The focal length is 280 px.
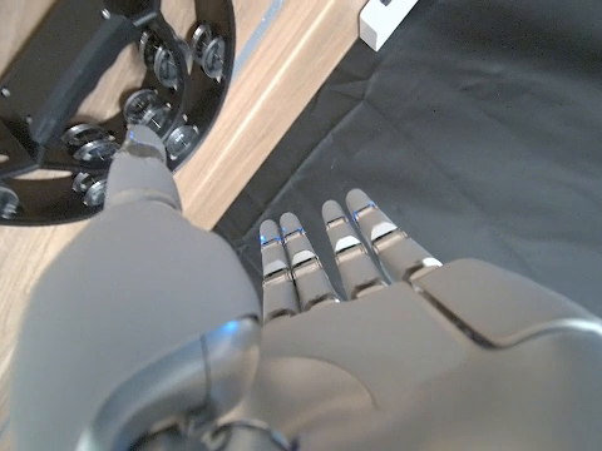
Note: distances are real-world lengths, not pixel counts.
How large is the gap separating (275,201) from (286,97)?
201 millimetres

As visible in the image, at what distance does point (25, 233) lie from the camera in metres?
0.251

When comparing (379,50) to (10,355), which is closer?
(10,355)

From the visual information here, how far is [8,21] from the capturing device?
148mm

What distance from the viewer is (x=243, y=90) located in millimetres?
368

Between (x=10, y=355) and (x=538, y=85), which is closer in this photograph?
(x=10, y=355)

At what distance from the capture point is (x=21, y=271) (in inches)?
11.01

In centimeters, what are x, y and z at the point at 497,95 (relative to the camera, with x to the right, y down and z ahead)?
(32.3, -19.7, 48.9)

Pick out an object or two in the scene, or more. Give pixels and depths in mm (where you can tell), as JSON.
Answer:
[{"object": "white box", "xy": [393, 15]}, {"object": "tambourine", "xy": [42, 113], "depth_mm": 156}]

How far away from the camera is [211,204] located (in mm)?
552

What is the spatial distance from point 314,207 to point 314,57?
25.1cm

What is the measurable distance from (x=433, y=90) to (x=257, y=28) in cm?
34.5

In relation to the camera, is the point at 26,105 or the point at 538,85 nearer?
the point at 26,105

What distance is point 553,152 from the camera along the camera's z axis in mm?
477

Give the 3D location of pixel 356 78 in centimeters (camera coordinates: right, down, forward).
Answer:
(10.3, -25.5, 54.1)

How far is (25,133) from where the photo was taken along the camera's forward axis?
0.529ft

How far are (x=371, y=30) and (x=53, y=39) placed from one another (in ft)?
1.492

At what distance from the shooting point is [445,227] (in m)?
0.526
